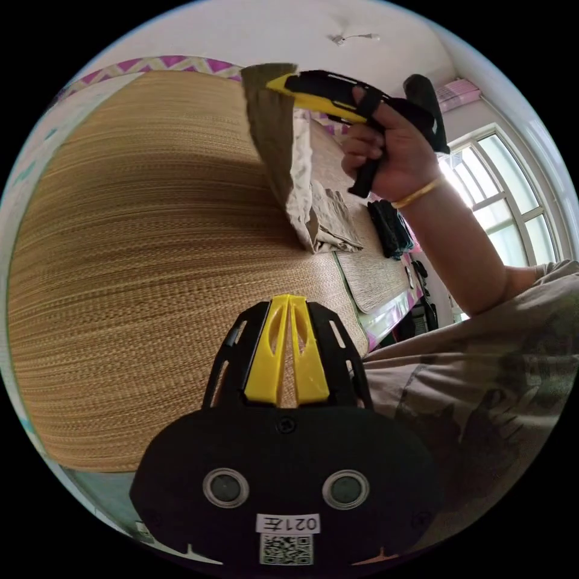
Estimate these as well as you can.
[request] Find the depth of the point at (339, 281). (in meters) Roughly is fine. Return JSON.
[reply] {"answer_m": 0.59}
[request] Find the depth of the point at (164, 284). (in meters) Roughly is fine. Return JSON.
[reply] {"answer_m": 0.26}
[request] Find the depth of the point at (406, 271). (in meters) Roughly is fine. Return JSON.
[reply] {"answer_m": 1.32}
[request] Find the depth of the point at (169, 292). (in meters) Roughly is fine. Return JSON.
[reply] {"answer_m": 0.27}
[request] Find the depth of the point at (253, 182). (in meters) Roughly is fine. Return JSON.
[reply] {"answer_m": 0.46}
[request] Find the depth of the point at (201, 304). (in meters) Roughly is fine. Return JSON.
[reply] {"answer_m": 0.30}
